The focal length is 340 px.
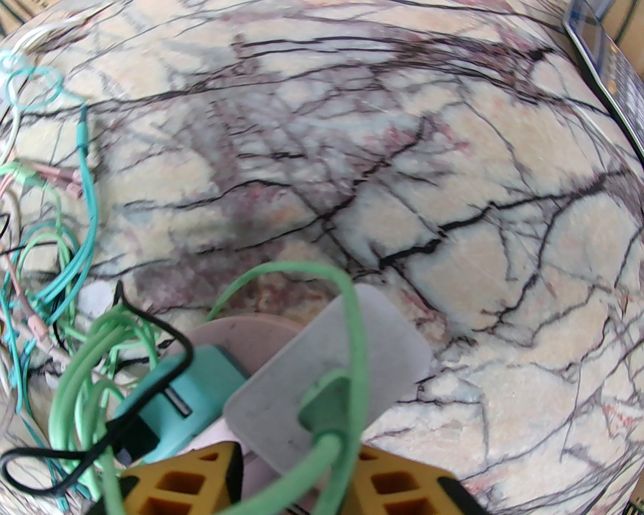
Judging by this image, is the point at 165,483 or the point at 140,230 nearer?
the point at 165,483

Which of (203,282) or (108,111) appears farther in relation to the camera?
(108,111)

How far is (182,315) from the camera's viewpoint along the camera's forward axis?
6.88 inches

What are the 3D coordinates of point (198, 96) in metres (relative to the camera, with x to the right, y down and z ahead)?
(-0.058, -0.105, 0.191)

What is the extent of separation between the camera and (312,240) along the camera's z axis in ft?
0.568

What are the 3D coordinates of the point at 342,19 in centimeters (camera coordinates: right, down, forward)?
(3.7, -17.1, 18.9)

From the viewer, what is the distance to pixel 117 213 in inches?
7.33

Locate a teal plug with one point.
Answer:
[186, 397]

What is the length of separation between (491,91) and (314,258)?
167 millimetres

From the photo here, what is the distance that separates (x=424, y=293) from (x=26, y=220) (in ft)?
0.912

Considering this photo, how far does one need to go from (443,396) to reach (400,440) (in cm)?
3.3

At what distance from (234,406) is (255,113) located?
0.161 meters

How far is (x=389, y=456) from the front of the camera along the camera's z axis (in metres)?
0.071

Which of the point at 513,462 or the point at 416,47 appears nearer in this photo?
the point at 513,462

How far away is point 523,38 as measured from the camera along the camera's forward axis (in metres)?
0.176

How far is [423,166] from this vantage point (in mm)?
172

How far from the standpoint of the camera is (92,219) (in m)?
0.176

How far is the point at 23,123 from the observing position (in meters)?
0.210
